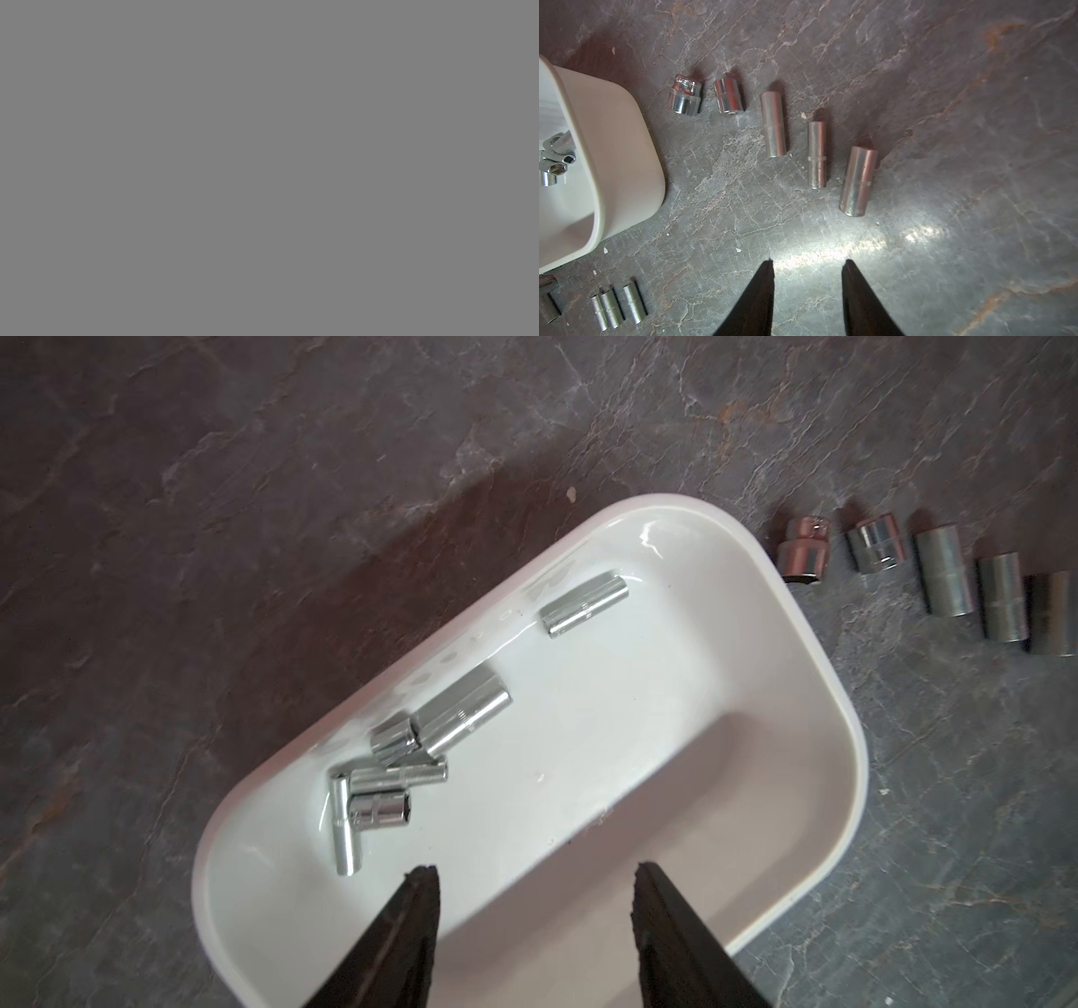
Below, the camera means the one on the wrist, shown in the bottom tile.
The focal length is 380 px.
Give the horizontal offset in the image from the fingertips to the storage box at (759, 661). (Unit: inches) 4.2 in right
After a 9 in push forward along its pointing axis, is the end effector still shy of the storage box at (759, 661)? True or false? False
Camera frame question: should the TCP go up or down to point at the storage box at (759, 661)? Up
